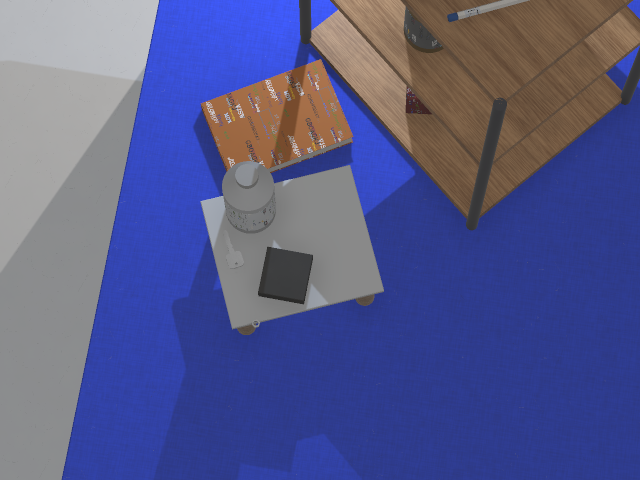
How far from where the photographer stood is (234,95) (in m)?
2.979

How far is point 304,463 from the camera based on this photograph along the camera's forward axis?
2861 millimetres

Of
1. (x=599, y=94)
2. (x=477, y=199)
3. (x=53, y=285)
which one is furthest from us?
(x=53, y=285)

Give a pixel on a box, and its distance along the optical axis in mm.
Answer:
(285, 275), 2826 mm

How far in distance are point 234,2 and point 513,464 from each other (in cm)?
78.4

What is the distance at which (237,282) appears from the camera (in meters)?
2.845

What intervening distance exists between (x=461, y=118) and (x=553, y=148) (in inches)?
11.44

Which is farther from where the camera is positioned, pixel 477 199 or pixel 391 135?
pixel 391 135

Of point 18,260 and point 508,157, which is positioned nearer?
point 508,157

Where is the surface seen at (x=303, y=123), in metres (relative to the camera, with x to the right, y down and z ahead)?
(-0.023, -0.166, 2.967)

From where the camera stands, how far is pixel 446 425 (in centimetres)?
287.4

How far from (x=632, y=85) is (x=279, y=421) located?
26.79 inches

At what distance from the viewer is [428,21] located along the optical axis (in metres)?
2.489

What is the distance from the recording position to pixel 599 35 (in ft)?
9.014

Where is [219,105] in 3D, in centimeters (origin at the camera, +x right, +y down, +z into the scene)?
(-14.3, -19.2, 297.5)

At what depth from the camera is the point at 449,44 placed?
2.481m

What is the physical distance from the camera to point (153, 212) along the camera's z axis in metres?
2.959

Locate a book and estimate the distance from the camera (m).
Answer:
(279,119), 2.969 m

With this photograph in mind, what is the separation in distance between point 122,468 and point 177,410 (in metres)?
0.109
